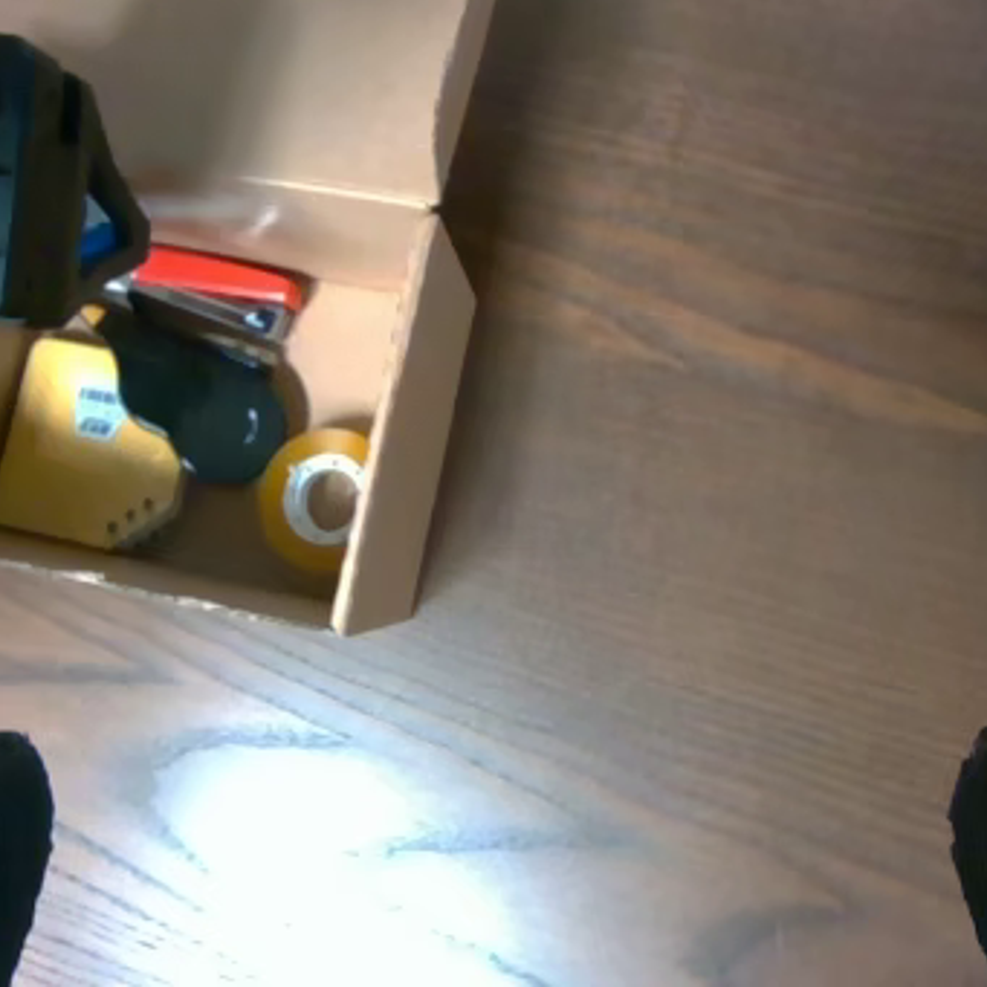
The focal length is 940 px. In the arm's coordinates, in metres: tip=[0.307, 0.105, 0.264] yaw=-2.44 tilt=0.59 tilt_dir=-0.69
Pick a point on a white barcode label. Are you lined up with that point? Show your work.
White barcode label: at (96, 406)
Where the gripper would land: (575, 660)
Error right in the image: about -0.194 m
Error up in the image: about 0.099 m
Image right, in the arm's axes = (cos(yaw), sin(yaw)) = (cos(-2.44), sin(-2.44)) = (-0.764, -0.645)
Image up, in the arm's axes = (-sin(yaw), cos(yaw)) = (0.645, -0.764)
Move = error right * image right + error up * image up = -0.194 * (-0.764, -0.645) + 0.099 * (0.645, -0.764) = (0.212, 0.049) m
Goal = tip + move = (0.307, 0.105) + (0.212, 0.049) = (0.519, 0.154) m
Distance to move = sqrt(0.212^2 + 0.049^2) = 0.218 m
Lined up (within 0.02 m)? 0.218 >= 0.02, so no
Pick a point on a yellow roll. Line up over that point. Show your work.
Yellow roll: at (328, 452)
Where the gripper would land: (575, 660)
Error right in the image: about -0.095 m
Error up in the image: about 0.079 m
Image right, in the arm's axes = (cos(yaw), sin(yaw)) = (cos(-2.44), sin(-2.44)) = (-0.764, -0.645)
Image up, in the arm's axes = (-sin(yaw), cos(yaw)) = (0.645, -0.764)
Move = error right * image right + error up * image up = -0.095 * (-0.764, -0.645) + 0.079 * (0.645, -0.764) = (0.124, 0.001) m
Goal = tip + move = (0.307, 0.105) + (0.124, 0.001) = (0.431, 0.106) m
Distance to move = sqrt(0.124^2 + 0.001^2) = 0.124 m
Lined up before the move (within 0.02 m)? 0.124 >= 0.02, so no
